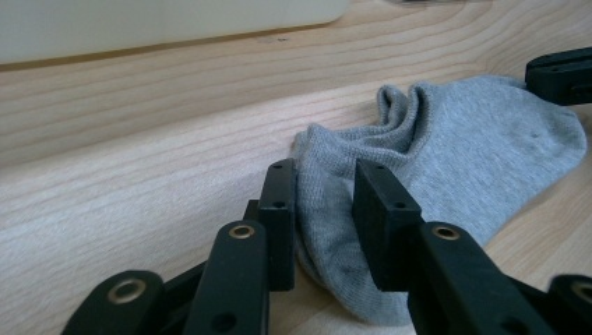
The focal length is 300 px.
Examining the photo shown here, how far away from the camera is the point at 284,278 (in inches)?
3.31

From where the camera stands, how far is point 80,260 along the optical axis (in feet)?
0.37

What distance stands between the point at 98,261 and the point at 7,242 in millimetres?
30

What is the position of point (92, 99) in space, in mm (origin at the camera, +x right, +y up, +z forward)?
(-96, 32, 143)

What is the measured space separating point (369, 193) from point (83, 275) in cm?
10.9

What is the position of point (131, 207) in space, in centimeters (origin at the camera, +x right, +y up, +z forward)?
(-7.1, -1.7, 12.9)

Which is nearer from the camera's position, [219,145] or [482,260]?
[482,260]

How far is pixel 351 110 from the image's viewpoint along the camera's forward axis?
0.688 feet

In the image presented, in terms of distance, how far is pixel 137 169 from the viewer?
5.41 inches

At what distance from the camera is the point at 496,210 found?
0.18 m

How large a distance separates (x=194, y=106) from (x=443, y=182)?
14.9 centimetres

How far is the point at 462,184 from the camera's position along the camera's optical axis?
183 millimetres

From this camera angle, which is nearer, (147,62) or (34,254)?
(34,254)

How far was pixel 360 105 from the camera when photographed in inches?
8.47

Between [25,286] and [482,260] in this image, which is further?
[25,286]

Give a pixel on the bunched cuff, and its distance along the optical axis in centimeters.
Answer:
(324, 210), 12.8 centimeters

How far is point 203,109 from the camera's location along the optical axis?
6.55 inches
